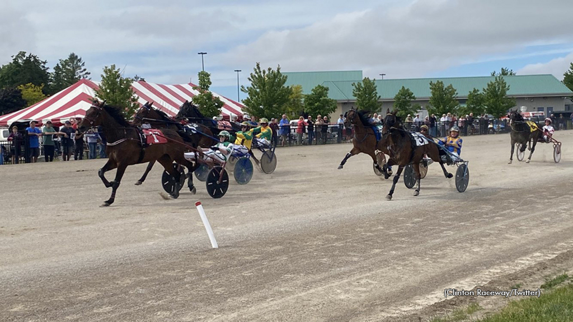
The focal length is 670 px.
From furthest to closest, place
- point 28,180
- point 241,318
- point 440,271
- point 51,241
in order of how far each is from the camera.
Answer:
point 28,180 > point 51,241 > point 440,271 > point 241,318

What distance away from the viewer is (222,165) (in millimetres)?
14352

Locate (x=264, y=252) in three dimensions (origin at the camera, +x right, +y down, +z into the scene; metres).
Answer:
(-0.27, 1.13, 8.20)

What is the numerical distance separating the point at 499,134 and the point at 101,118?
35.1 m

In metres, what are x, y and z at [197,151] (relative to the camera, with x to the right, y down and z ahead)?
(-1.91, -0.21, 14.29)

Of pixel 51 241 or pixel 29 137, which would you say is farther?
pixel 29 137

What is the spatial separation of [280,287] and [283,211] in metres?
5.26

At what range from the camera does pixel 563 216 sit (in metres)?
10.9

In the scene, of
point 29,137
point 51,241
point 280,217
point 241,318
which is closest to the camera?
point 241,318

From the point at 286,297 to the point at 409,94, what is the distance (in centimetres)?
5013

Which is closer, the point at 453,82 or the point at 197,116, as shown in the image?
the point at 197,116

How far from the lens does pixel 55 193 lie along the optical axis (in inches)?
586

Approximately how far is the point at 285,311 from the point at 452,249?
3.27 metres

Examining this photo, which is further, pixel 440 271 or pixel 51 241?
pixel 51 241

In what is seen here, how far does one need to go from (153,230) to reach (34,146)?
15.3 meters

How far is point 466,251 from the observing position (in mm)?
8242

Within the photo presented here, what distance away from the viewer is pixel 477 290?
6.37m

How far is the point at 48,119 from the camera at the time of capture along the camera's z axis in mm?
30641

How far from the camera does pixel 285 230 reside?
9.86 metres

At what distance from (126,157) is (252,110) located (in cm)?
2573

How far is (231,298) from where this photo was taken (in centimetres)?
620

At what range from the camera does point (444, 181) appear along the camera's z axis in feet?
53.4

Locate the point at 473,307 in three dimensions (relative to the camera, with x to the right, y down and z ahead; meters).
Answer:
(1.63, 1.28, 5.82)
